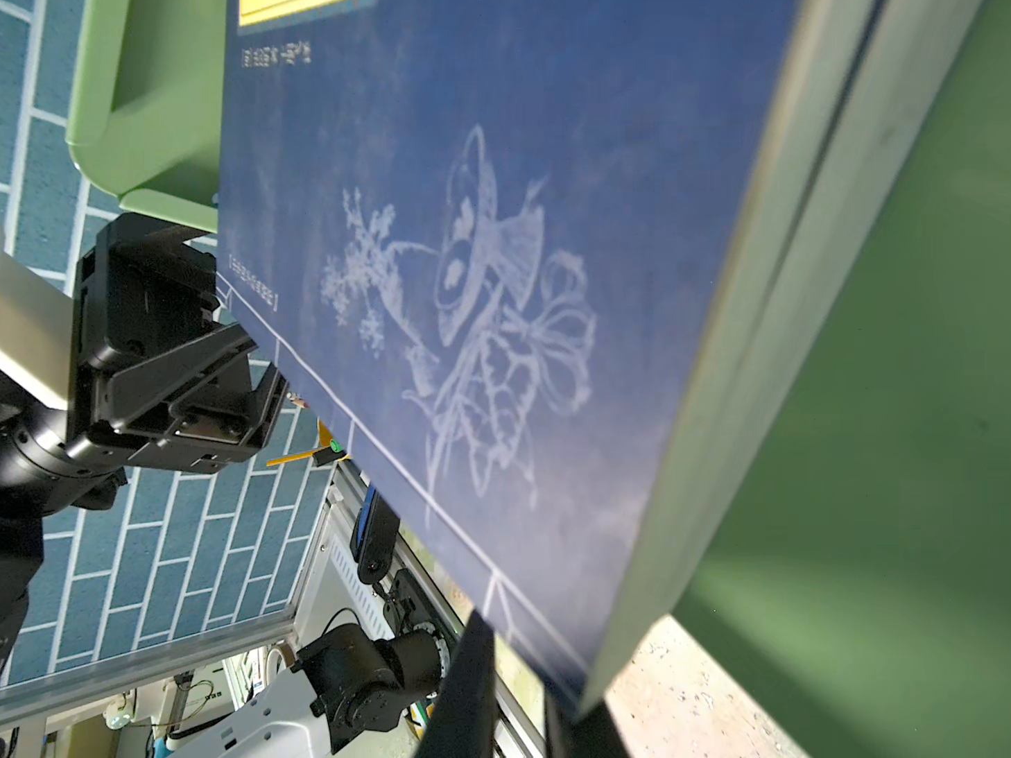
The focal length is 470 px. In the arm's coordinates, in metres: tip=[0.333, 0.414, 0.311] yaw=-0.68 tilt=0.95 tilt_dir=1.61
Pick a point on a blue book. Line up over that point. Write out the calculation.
Blue book: pixel (496, 103)
Where the gripper would land: (563, 606)
Gap right in the picture ≈ 0.029 m (as if seen from straight overhead; perspective puts the point's pixel left of the landing spot)
Gap up in the picture ≈ 0.077 m
Picture right, in the arm's axes = (cos(yaw), sin(yaw)) = (cos(-0.68), sin(-0.68)) = (0.778, -0.629)
Picture up, in the arm's axes = (-sin(yaw), cos(yaw)) = (0.629, 0.778)
Move = gap right · picture right + gap up · picture up = 0.029 · (0.778, -0.629) + 0.077 · (0.629, 0.778) = (0.071, 0.042) m
New position = tip + move = (0.333, 0.414) + (0.071, 0.042) = (0.404, 0.456) m
Distance to move = √(0.071² + 0.042²) = 0.082 m
Already lined up (within 0.02 m)? 0.082 ≥ 0.02, so no
